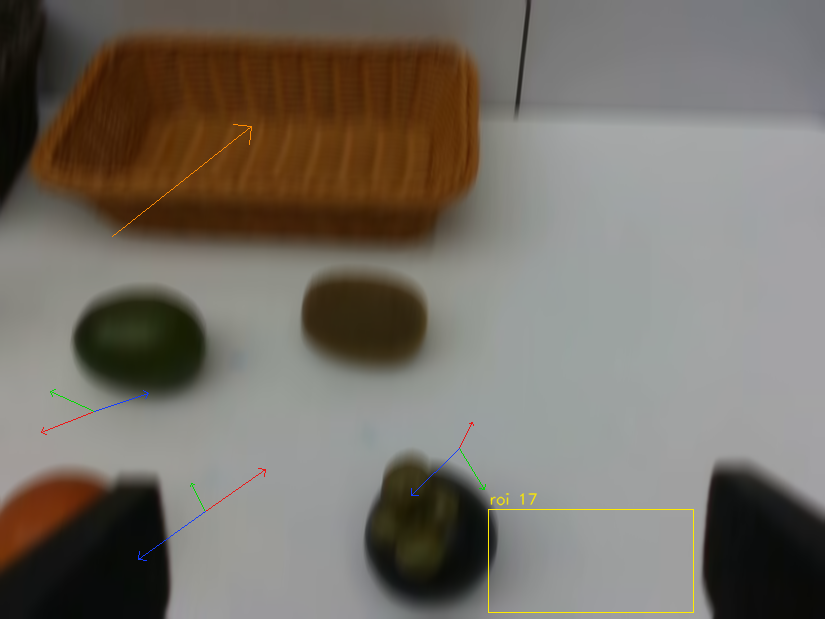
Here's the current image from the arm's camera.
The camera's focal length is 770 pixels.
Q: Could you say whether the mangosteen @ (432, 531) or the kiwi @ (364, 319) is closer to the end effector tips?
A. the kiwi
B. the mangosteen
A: B.
